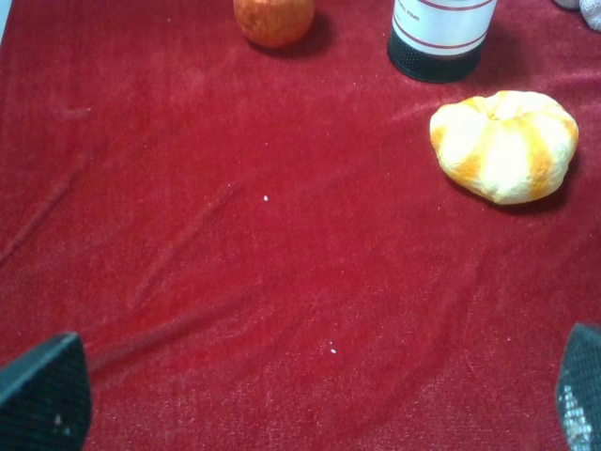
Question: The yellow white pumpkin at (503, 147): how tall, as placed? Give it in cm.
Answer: 4.7 centimetres

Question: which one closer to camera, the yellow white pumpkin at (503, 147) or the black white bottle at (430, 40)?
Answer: the yellow white pumpkin

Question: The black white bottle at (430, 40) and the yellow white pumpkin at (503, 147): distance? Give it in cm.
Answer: 11.8 centimetres

